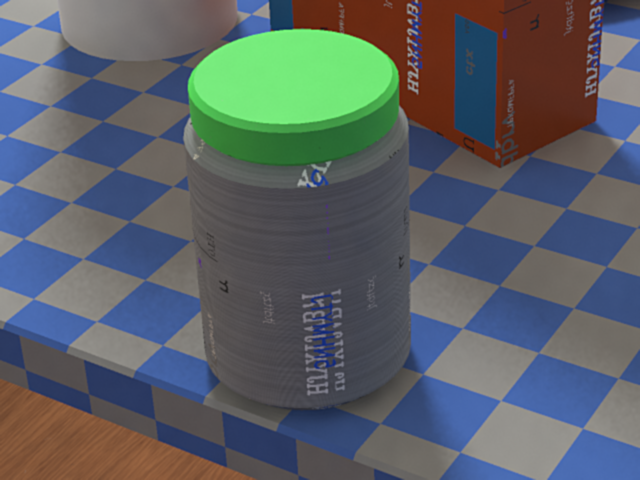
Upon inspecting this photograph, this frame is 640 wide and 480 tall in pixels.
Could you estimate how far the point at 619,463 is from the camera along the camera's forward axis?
0.528 meters

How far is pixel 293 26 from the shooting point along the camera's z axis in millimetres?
764

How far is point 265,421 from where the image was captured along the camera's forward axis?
1.815 ft

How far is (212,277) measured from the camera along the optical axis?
0.536 m

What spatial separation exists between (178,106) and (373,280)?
0.235 metres

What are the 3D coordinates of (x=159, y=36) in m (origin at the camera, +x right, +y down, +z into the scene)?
(-0.076, -0.096, 0.770)

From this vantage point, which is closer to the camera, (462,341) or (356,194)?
(356,194)

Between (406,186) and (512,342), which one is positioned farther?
(512,342)

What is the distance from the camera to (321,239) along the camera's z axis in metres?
0.511

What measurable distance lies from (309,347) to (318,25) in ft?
0.826

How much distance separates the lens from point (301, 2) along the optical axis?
0.751 meters

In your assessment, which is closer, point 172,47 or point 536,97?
point 536,97

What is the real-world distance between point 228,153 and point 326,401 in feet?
0.318

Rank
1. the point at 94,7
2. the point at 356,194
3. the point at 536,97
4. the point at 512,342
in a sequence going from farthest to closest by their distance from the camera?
the point at 94,7, the point at 536,97, the point at 512,342, the point at 356,194

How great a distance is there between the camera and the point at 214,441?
57.2 cm

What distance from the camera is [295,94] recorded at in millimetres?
507

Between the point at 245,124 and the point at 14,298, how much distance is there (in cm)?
16.5

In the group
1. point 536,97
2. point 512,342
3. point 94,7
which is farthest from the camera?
point 94,7

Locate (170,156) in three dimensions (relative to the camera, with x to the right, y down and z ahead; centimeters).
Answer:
(-6.4, -3.6, 70.1)

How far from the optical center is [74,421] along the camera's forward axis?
1887 mm

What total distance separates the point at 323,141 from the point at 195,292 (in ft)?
0.459

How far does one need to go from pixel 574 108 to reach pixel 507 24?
0.068 meters

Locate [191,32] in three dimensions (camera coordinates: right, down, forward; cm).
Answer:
(-6.1, -9.9, 77.5)
